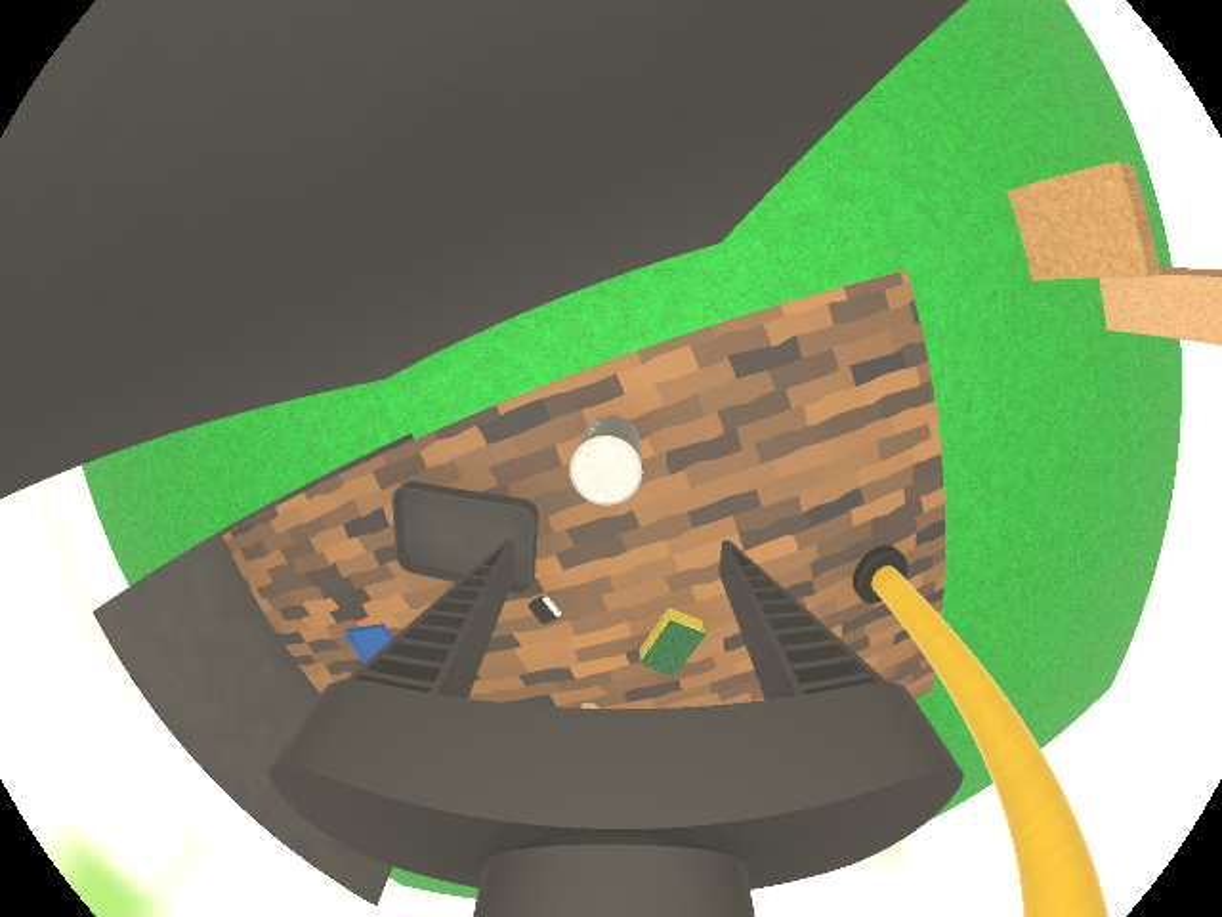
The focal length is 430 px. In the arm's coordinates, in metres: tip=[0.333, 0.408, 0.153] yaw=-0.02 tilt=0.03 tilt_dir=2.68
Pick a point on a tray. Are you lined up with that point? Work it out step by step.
Tray: at (461, 532)
Going straight down, the gripper lands at: (625, 442)
Gap right in the picture ≈ -0.218 m
Gap up in the picture ≈ -0.149 m
Picture right, in the arm's axes = (cos(yaw), sin(yaw)) = (cos(-0.02), sin(-0.02)) = (1.000, -0.020)
Picture up, in the arm's axes = (-sin(yaw), cos(yaw)) = (0.020, 1.000)
Move = gap right × picture right + gap up × picture up = -0.218 × (1.000, -0.020) + (-0.149) × (0.020, 1.000) = (-0.221, -0.145) m
Goal = tip + move = (0.333, 0.408) + (-0.221, -0.145) = (0.112, 0.263) m
Length of the move = √((-0.221)² + (-0.145)²) = 0.264 m
Lined up (within 0.02 m)? 0.264 ≥ 0.02, so no
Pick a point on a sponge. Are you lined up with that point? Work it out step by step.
Sponge: at (671, 642)
Going straight down, the gripper lands at: (625, 442)
Gap right in the picture ≈ 0.063 m
Gap up in the picture ≈ -0.293 m
Picture right, in the arm's axes = (cos(yaw), sin(yaw)) = (cos(-0.02), sin(-0.02)) = (1.000, -0.020)
Picture up, in the arm's axes = (-sin(yaw), cos(yaw)) = (0.020, 1.000)
Move = gap right × picture right + gap up × picture up = 0.063 × (1.000, -0.020) + (-0.293) × (0.020, 1.000) = (0.057, -0.294) m
Goal = tip + move = (0.333, 0.408) + (0.057, -0.294) = (0.390, 0.114) m
Length of the move = √(0.057² + (-0.294)²) = 0.299 m
Lined up (within 0.02 m)? 0.299 ≥ 0.02, so no
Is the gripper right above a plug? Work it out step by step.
Plug: at (545, 610)
Going straight down, the gripper lands at: (625, 442)
Gap right in the picture ≈ -0.109 m
Gap up in the picture ≈ -0.261 m
Picture right, in the arm's axes = (cos(yaw), sin(yaw)) = (cos(-0.02), sin(-0.02)) = (1.000, -0.020)
Picture up, in the arm's axes = (-sin(yaw), cos(yaw)) = (0.020, 1.000)
Move = gap right × picture right + gap up × picture up = -0.109 × (1.000, -0.020) + (-0.261) × (0.020, 1.000) = (-0.114, -0.259) m
Goal = tip + move = (0.333, 0.408) + (-0.114, -0.259) = (0.219, 0.149) m
Length of the move = √((-0.114)² + (-0.259)²) = 0.283 m
Lined up (within 0.02 m)? 0.283 ≥ 0.02, so no
